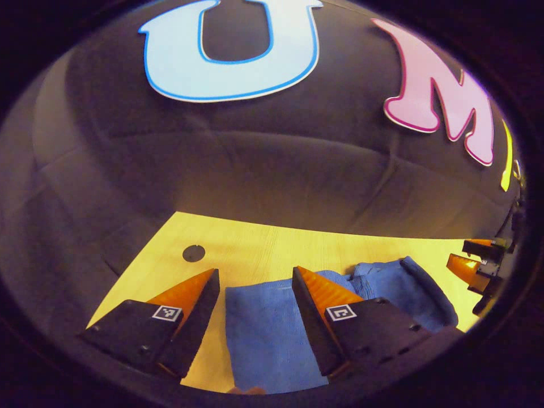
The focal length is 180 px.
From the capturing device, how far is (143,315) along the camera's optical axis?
0.176 feet

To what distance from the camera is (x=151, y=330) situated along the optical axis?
0.149 ft

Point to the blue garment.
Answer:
(260,335)

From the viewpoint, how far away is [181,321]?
0.06 metres

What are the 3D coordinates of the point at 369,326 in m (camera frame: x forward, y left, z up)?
(0.055, -0.047, -0.061)

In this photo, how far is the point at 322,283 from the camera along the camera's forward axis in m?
0.11

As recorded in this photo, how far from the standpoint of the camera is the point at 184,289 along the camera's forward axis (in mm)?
97

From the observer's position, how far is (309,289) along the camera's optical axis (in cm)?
10.7

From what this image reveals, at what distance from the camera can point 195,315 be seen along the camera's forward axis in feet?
0.27

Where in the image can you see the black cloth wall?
[243,164]

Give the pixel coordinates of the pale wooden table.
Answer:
(255,243)

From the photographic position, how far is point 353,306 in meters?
0.07

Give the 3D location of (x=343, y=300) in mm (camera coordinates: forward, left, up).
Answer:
(90, -45, -65)
